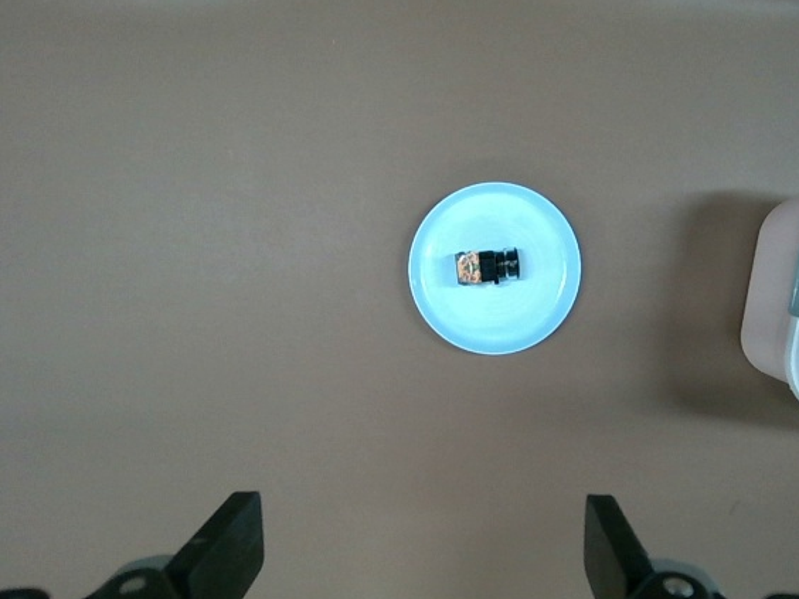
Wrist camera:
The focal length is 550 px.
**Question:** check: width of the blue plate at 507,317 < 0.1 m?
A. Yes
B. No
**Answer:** B

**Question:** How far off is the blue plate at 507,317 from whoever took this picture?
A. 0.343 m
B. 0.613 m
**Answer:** B

